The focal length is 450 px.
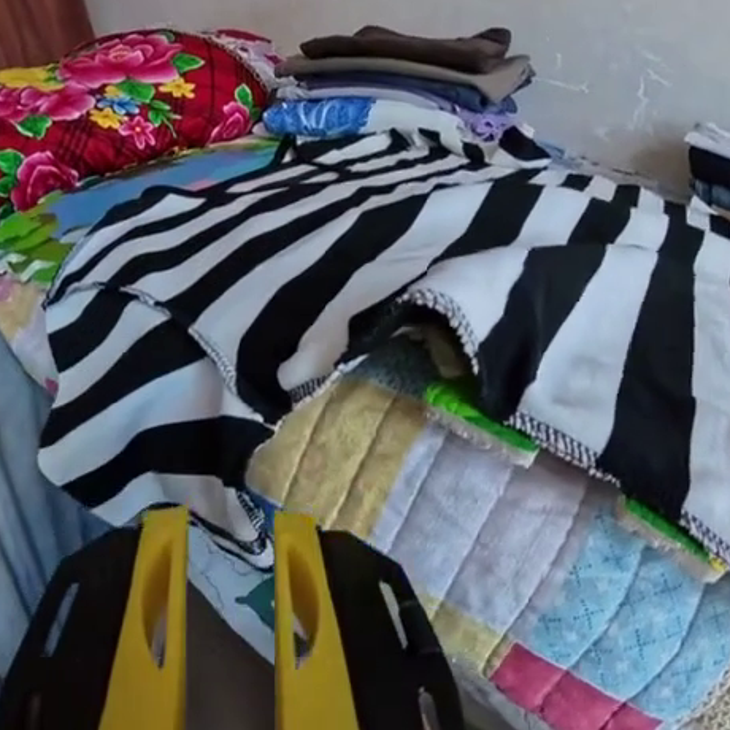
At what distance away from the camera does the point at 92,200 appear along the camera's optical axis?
625 millimetres

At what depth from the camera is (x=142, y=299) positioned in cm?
29.7

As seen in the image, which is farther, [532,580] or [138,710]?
[532,580]

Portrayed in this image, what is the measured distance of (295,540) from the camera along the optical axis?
0.097m

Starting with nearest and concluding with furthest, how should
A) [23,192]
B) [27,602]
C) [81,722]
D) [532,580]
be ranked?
[81,722] < [532,580] < [27,602] < [23,192]

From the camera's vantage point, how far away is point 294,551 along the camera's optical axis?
0.093 meters

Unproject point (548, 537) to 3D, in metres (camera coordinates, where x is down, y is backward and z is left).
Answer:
(0.069, -0.189, -0.086)

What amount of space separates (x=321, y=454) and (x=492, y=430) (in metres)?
0.097

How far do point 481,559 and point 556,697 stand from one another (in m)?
0.081

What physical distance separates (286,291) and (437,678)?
247 millimetres

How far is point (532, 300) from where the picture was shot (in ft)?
0.660

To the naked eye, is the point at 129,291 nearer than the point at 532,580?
No

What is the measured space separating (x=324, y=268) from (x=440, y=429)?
14.1 centimetres

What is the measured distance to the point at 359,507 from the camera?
0.227 metres

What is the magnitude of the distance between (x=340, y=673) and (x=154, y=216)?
19.48 inches

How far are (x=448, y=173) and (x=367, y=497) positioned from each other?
0.516 m

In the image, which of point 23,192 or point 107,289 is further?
point 23,192

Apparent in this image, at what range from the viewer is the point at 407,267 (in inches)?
12.05

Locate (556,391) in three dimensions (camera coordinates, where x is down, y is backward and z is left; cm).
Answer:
(0.7, -19.2, -8.2)

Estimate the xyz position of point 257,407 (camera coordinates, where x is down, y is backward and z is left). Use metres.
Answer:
(0.020, -0.222, 0.053)

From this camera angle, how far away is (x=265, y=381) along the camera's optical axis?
22.7 cm

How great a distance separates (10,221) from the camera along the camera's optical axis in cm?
61.3

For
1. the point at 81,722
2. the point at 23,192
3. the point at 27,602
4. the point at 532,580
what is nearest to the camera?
the point at 81,722
